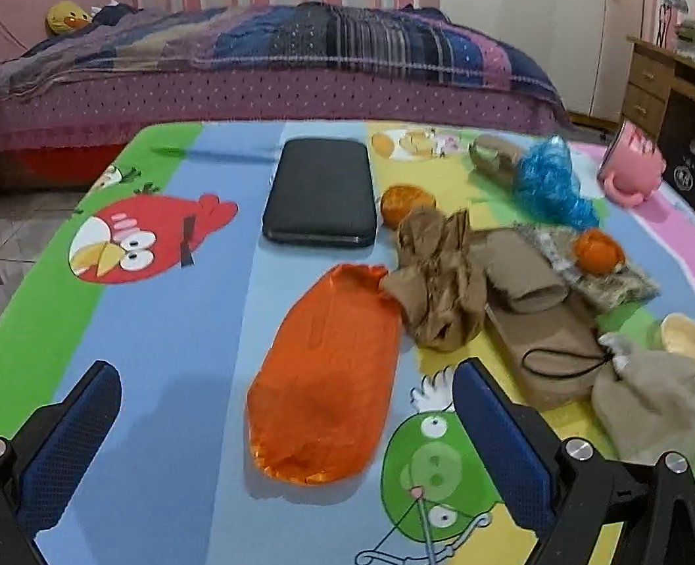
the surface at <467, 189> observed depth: 35.7 cm
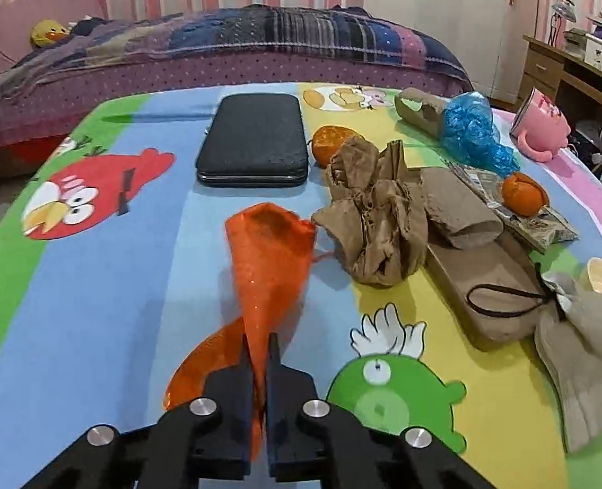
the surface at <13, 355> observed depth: 11.2 cm
